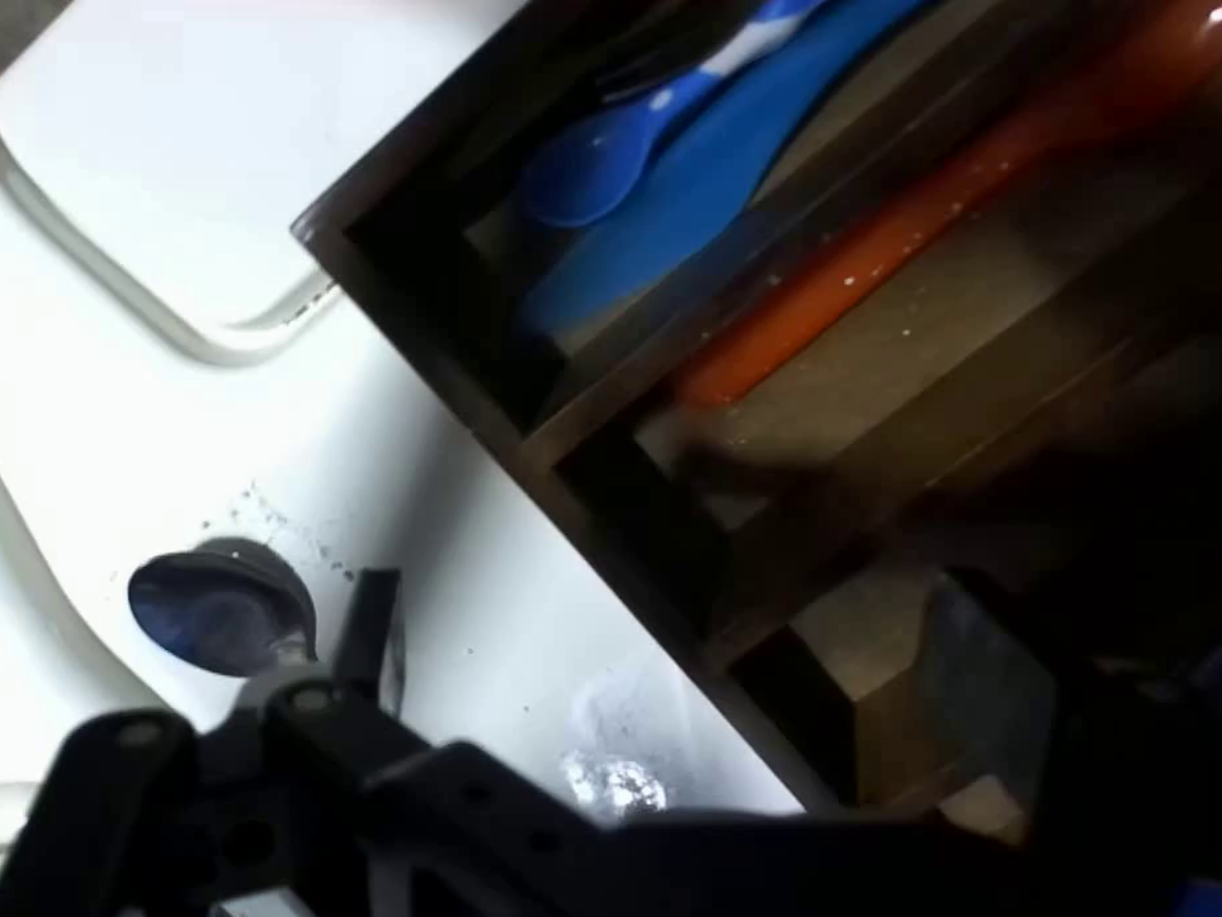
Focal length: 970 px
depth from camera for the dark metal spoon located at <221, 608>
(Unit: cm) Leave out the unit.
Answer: 27.2
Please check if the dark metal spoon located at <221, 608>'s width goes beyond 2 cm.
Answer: yes
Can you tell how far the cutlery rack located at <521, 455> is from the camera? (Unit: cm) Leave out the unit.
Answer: 22.2
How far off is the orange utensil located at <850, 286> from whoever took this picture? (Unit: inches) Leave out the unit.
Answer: 9.7
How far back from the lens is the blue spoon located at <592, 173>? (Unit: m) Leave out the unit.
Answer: 0.232
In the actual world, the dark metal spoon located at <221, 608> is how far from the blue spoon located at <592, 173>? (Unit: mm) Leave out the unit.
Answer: 153
